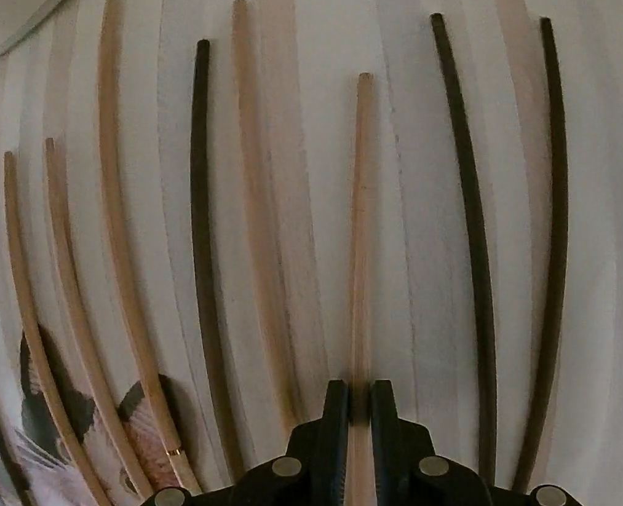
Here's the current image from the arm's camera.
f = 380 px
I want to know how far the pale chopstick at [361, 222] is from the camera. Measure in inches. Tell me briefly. It's 4.4 inches away.
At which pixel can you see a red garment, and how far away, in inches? I'd need a view that shows the red garment, and this one doesn't.
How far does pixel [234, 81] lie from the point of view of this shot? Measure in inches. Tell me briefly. Depth: 4.4 inches.
